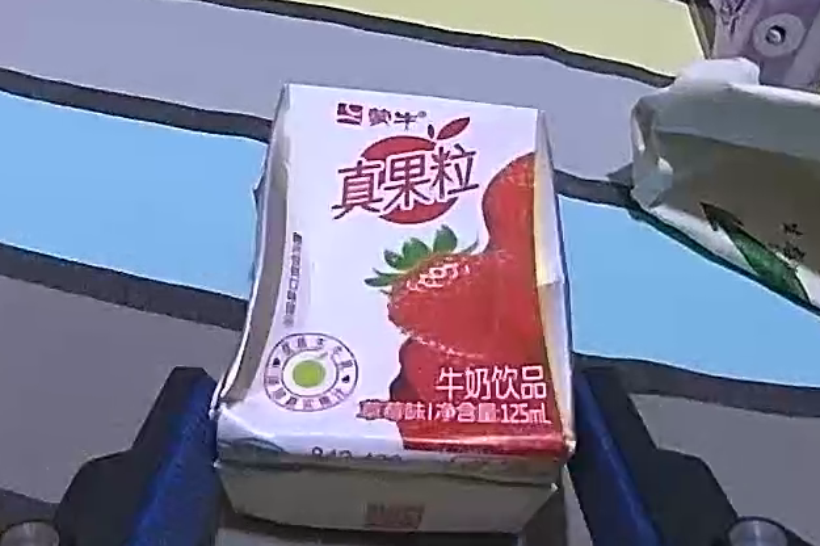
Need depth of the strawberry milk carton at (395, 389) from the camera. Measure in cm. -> about 11.2 centimetres
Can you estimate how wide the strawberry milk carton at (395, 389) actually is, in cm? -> about 4.8 centimetres
